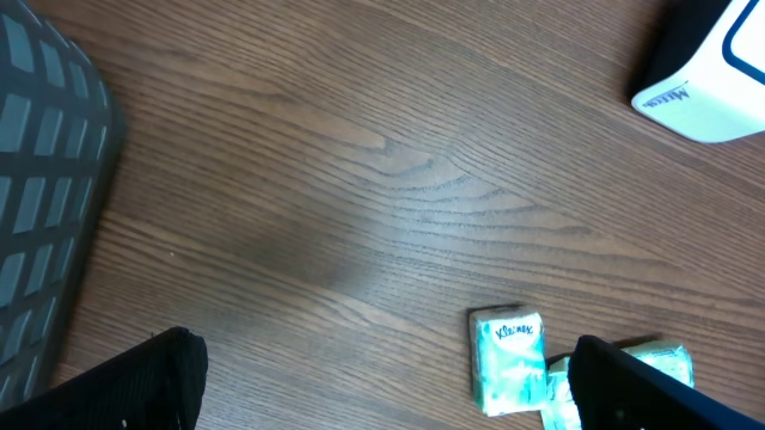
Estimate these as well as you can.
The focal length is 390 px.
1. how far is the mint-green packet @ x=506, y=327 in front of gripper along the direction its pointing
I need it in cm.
~15.0 cm.
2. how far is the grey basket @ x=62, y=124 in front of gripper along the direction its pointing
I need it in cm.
~11.3 cm.
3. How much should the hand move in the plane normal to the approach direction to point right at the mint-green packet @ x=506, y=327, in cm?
9.0 cm to the right, 12.7 cm down.
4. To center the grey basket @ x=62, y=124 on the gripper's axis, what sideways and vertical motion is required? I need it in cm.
15.4 cm to the left, 3.1 cm up.
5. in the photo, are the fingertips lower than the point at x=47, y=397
No.
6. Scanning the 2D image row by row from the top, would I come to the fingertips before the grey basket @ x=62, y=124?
No.
